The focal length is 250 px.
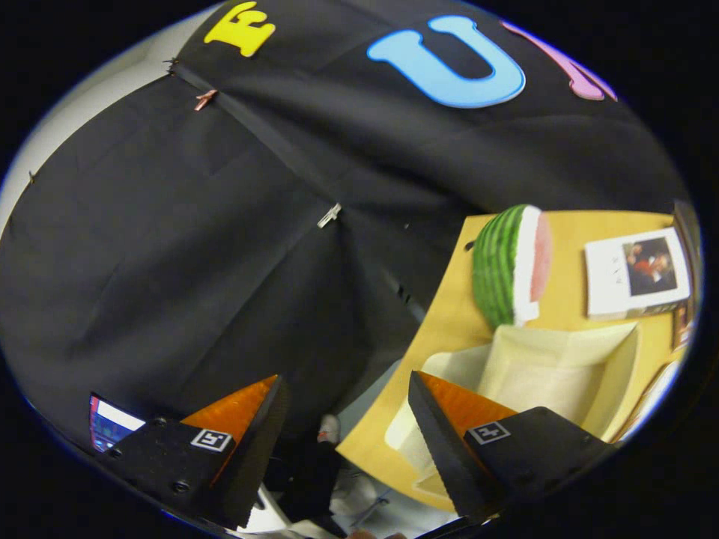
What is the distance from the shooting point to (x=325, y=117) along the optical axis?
0.637 m

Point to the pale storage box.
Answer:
(574, 367)

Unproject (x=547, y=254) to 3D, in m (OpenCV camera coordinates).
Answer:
(0.351, -0.037, 0.361)

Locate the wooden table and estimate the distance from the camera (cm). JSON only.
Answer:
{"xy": [453, 314], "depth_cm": 56.0}

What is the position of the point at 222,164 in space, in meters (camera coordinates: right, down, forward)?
(-0.462, -0.421, 0.674)

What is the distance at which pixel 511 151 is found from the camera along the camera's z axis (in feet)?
1.605

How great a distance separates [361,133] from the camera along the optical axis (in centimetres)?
66.2

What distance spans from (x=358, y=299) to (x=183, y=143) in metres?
0.993

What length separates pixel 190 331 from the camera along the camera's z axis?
594 millimetres

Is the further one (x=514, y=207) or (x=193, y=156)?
(x=193, y=156)

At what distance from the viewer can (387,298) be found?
1.158m

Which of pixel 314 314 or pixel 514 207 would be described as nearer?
pixel 514 207

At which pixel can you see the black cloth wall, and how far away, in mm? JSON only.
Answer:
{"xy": [176, 247], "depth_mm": 582}

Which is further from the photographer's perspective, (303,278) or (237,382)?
(303,278)

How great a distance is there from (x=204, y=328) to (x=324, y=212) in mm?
661

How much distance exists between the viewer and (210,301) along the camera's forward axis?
64.8 cm

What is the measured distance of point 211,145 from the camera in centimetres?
63.9

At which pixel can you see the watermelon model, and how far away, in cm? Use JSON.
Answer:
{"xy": [510, 263], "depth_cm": 37.9}

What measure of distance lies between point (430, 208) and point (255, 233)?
24.26 inches

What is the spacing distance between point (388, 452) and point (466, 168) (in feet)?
2.809

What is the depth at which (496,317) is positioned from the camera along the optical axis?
1.304ft
